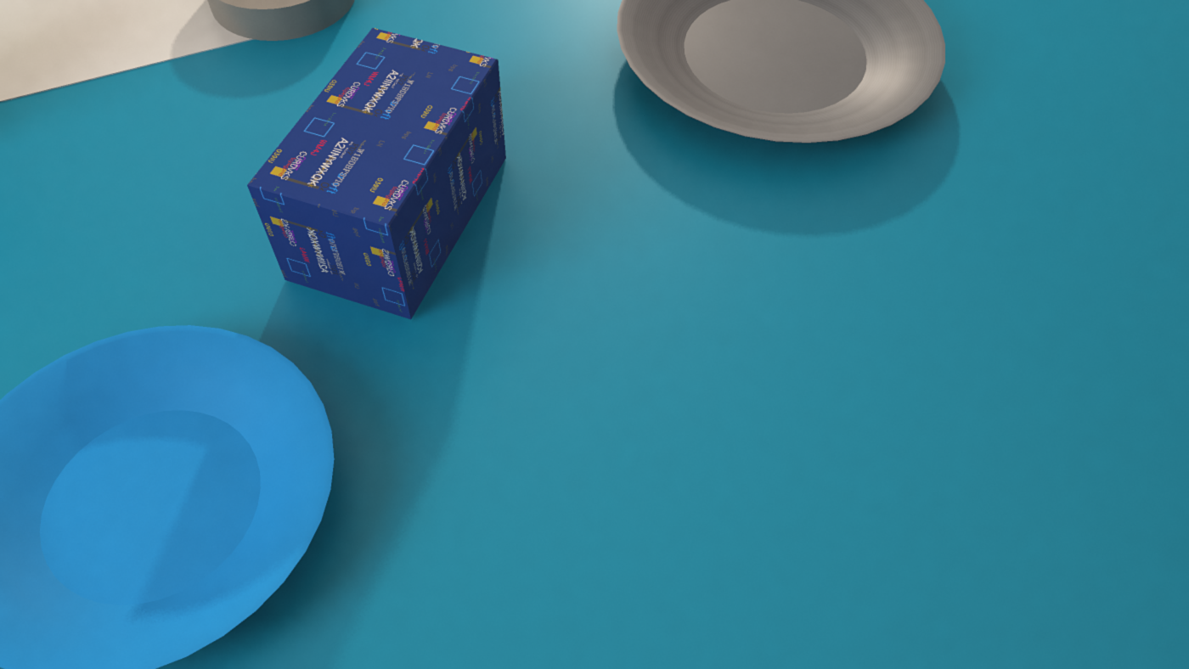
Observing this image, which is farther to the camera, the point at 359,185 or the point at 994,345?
the point at 994,345

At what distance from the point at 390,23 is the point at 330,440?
0.33 m

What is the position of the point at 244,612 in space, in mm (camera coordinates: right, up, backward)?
(-140, -111, -378)

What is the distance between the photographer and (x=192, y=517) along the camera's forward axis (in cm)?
42.1

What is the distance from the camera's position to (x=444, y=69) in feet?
1.62

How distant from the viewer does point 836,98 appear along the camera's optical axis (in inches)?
23.26

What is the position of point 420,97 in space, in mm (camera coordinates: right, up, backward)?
(-89, 121, -482)

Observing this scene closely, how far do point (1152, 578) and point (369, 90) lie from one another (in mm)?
435

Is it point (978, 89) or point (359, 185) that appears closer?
point (359, 185)

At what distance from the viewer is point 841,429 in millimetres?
458

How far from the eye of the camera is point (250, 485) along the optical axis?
0.43 meters

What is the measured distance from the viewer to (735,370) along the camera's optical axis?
1.564ft

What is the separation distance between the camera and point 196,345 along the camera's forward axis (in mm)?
457

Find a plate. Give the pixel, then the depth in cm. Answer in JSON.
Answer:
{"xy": [153, 496], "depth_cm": 42.7}

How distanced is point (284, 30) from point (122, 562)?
36.0 centimetres

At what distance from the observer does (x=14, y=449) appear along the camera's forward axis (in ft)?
1.41

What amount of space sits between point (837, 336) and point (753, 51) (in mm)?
226

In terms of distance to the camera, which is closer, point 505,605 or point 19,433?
point 505,605
